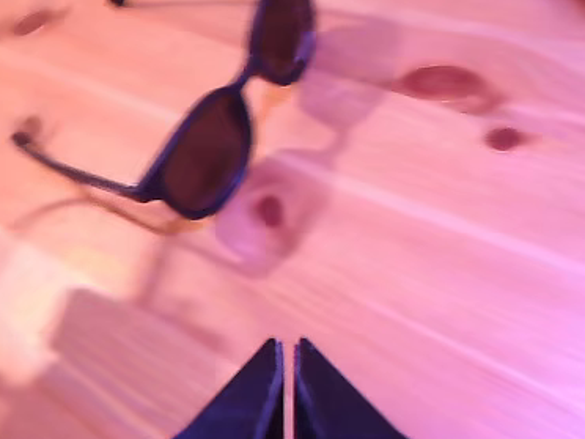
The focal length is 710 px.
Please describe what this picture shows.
The picture shows a slightly blurred view of dark sunglasses resting on a knotted wooden surface under pink and orange light, with the dark tips of a gripper at the bottom edge.
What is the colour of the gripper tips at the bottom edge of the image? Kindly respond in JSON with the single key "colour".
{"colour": "black"}
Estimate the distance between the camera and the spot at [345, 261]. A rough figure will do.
approx. 29 cm
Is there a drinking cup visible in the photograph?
No, there is no drinking cup visible in the photograph.
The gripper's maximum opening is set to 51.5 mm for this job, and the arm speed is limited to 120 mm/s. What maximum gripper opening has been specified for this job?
51.5 mm
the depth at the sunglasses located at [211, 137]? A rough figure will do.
approx. 30 cm
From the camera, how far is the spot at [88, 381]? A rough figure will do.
approx. 30 cm
